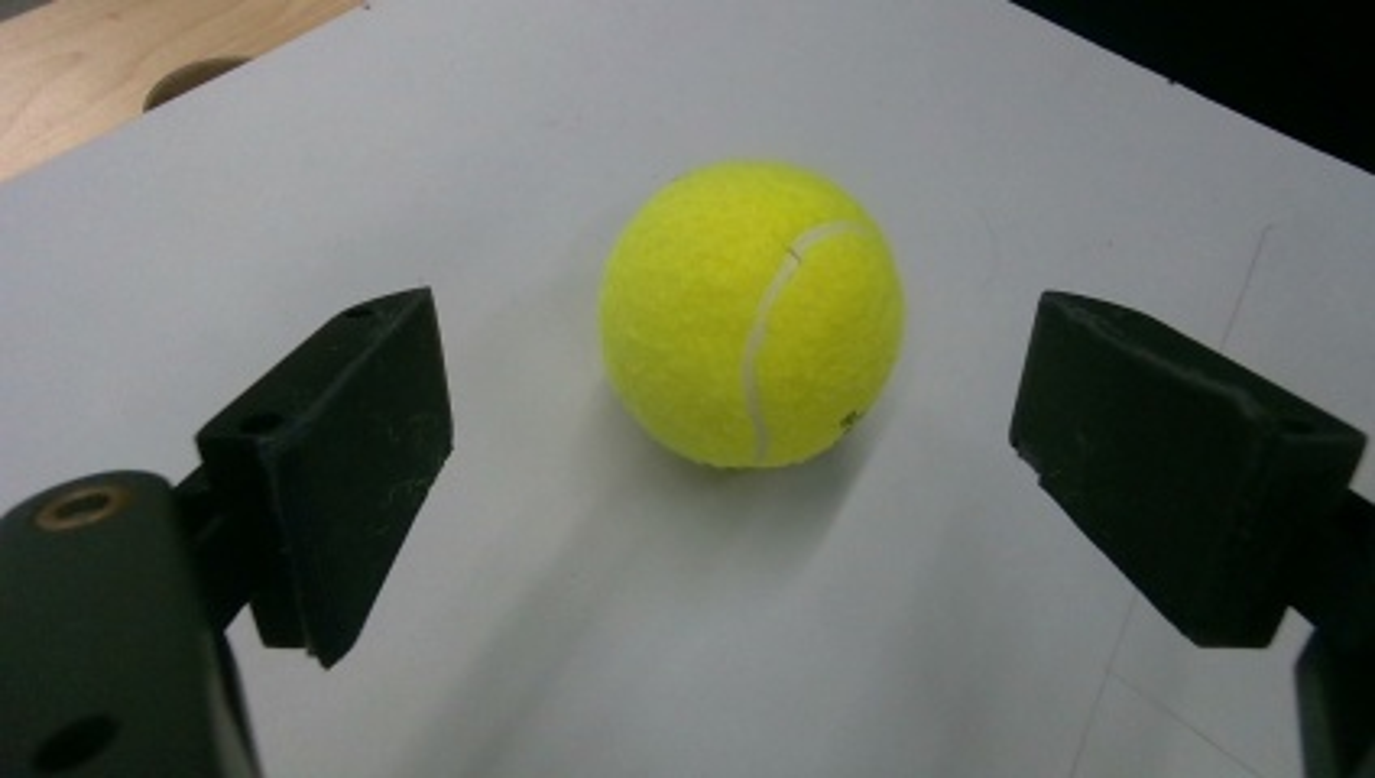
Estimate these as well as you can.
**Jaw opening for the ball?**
6.2 centimetres

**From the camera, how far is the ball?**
12.8 centimetres

